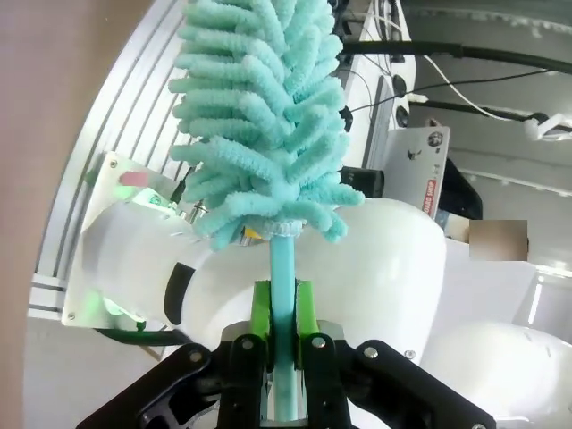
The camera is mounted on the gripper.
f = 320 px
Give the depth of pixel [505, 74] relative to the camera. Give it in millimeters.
2356 millimeters or so.
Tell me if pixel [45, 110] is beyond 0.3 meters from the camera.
no
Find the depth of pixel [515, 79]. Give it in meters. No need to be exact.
Looks like 2.31 meters.
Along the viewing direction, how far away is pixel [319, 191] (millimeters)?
Estimated at 126 millimeters.
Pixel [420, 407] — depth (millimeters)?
80 millimeters, roughly.
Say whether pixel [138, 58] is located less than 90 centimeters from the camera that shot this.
yes
